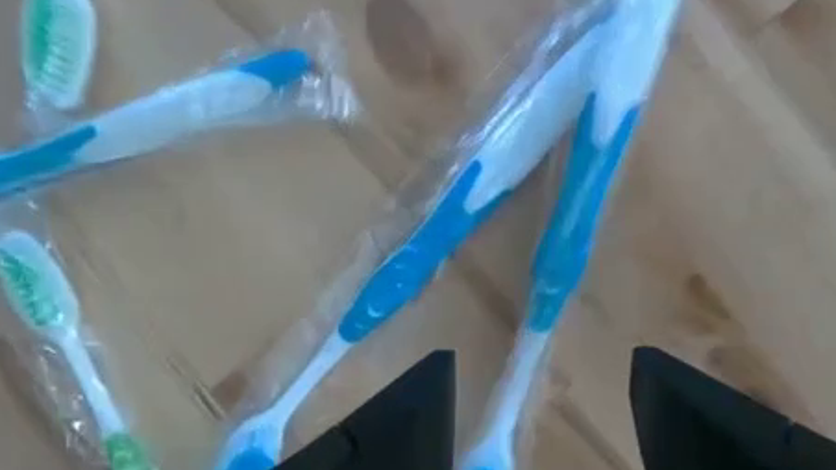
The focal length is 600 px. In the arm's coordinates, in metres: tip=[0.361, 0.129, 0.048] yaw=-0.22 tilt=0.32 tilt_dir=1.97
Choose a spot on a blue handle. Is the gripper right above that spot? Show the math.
Blue handle: pixel (568, 237)
Spot straight below the gripper: (572, 314)
Gap right in the picture: about -0.001 m
Gap up in the picture: about 0.021 m
Picture right, in the arm's axes = (cos(yaw), sin(yaw)) = (cos(-0.22), sin(-0.22)) = (0.976, -0.218)
Picture up, in the arm's axes = (-sin(yaw), cos(yaw)) = (0.218, 0.976)
Move = gap right * picture right + gap up * picture up = -0.001 * (0.976, -0.218) + 0.021 * (0.218, 0.976) = (0.004, 0.021) m
New position = tip + move = (0.361, 0.129) + (0.004, 0.021) = (0.365, 0.150) m
Length of the move = sqrt(0.004^2 + 0.021^2) = 0.021 m
Lined up (within 0.02 m)? 0.021 >= 0.02, so no
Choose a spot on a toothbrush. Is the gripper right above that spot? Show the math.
Toothbrush: pixel (37, 291)
Spot straight below the gripper: (572, 314)
Gap right in the picture: about -0.157 m
Gap up in the picture: about 0.004 m
Picture right, in the arm's axes = (cos(yaw), sin(yaw)) = (cos(-0.22), sin(-0.22)) = (0.976, -0.218)
Picture up, in the arm's axes = (-sin(yaw), cos(yaw)) = (0.218, 0.976)
Move = gap right * picture right + gap up * picture up = -0.157 * (0.976, -0.218) + 0.004 * (0.218, 0.976) = (-0.152, 0.038) m
New position = tip + move = (0.361, 0.129) + (-0.152, 0.038) = (0.209, 0.167) m
Length of the move = sqrt((-0.152)^2 + 0.038^2) = 0.157 m
Lined up (within 0.02 m)? 0.157 >= 0.02, so no
